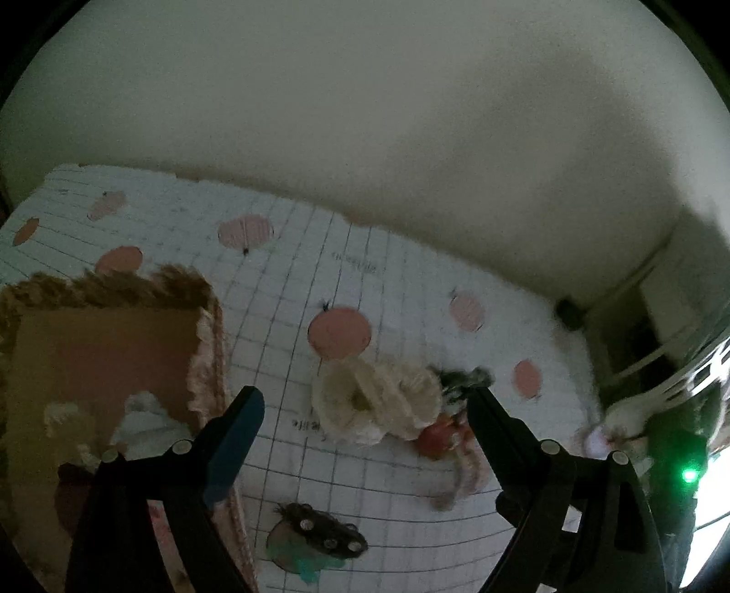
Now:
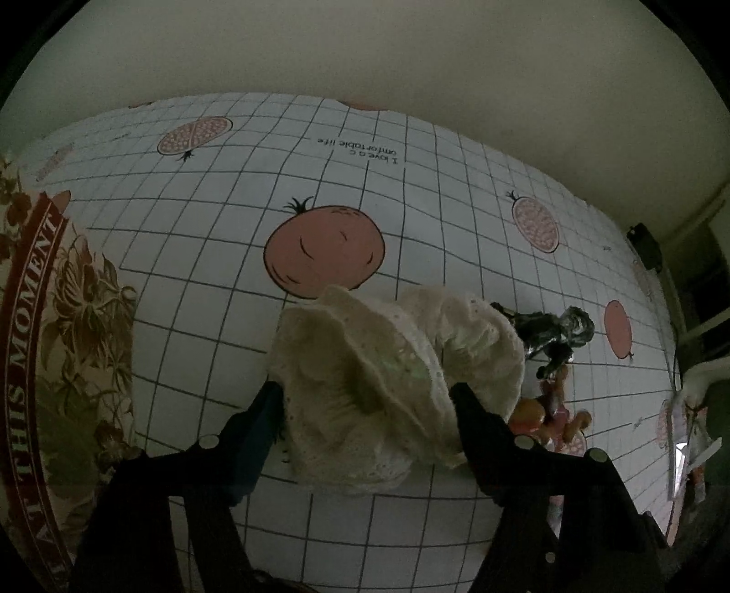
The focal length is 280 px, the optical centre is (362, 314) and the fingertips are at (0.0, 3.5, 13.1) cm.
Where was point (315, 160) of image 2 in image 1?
[332, 273]
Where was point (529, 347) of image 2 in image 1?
[445, 388]
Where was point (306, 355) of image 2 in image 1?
[333, 388]
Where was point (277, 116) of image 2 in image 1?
[303, 229]
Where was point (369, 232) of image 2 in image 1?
[363, 324]
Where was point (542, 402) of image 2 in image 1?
[450, 417]
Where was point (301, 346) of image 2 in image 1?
[332, 383]
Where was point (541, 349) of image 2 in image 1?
[453, 389]
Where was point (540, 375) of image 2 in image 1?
[452, 402]
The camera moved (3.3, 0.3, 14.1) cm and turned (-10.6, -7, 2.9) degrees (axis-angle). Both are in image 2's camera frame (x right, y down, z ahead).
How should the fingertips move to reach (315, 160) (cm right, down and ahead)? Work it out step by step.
Match in image 1: (332, 273)
Lens distortion: too large to triangulate
Depth by eye: about 18.1 cm
Right of the camera: about -3.5 cm
Down from the camera: about -11.3 cm
From the fingertips = (right, down, depth) - fingertips = (-3.5, -11.3, 18.1) - (0.0, 3.5, 13.1) = (-3.5, -14.8, 5.0) cm
Would closing now pinch that exact spot? no
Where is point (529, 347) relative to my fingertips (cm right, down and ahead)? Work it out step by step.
Match in image 1: (445, 388)
Lens distortion: too large to triangulate
Depth by eye: about 12.7 cm
Right of the camera: about 8.7 cm
Down from the camera: about 1.7 cm
From the fingertips = (right, down, depth) - fingertips = (8.7, 1.7, 12.7) - (0.0, 3.5, 13.1) = (8.7, -1.8, -0.4) cm
Would closing now pinch that exact spot? no
